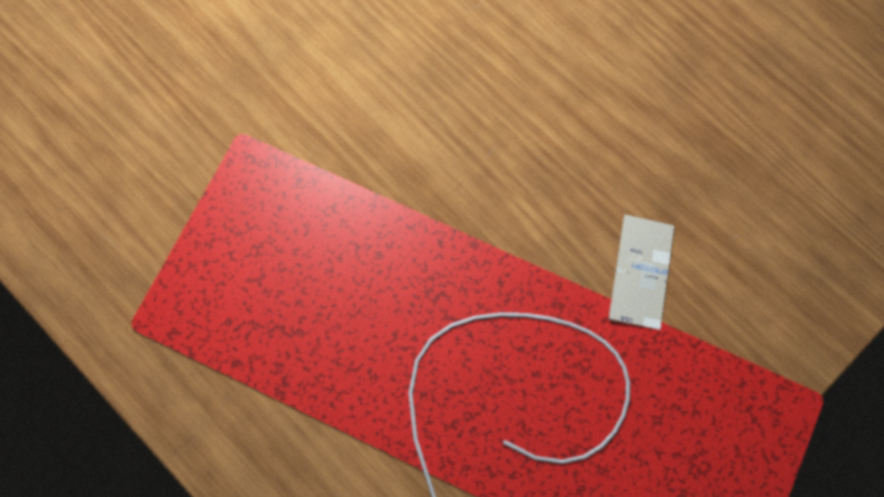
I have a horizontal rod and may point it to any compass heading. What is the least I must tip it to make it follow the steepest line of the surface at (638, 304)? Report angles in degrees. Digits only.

8

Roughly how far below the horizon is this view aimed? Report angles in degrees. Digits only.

74

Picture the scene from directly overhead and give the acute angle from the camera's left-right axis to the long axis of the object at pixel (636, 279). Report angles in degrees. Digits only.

79

